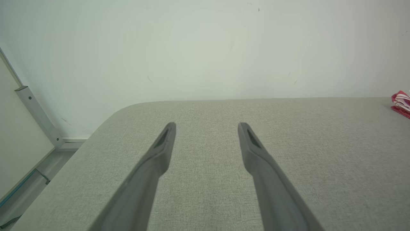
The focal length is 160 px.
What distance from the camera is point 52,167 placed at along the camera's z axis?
663 mm

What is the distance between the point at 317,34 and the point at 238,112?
1.356ft

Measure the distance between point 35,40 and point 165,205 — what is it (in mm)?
714

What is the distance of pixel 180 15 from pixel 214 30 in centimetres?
11.5

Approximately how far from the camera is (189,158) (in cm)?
26.0

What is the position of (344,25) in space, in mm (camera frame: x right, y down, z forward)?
(461, -285, 494)

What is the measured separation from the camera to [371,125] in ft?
1.048

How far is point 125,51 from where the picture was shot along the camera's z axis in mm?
530

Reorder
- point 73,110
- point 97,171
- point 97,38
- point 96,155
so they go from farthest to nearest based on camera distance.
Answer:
point 73,110
point 97,38
point 96,155
point 97,171

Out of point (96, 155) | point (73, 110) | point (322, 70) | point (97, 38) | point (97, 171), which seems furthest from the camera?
point (73, 110)

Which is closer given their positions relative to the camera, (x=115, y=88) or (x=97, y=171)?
(x=97, y=171)

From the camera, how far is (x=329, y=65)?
1.836ft

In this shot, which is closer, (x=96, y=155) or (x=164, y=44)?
(x=96, y=155)

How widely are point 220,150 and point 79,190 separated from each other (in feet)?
0.753

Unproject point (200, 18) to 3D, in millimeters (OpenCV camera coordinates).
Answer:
(-14, -290, 483)

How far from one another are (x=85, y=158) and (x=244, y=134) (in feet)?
1.084

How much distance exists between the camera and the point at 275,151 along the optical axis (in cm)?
26.1

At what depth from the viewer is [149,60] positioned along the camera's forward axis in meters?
0.547

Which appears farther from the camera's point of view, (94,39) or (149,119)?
(94,39)

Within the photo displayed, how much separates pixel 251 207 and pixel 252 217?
0.012m

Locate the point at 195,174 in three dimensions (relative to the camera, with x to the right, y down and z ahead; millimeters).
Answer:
(-14, 96, 235)

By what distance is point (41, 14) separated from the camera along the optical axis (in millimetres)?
464

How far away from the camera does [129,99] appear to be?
24.40 inches
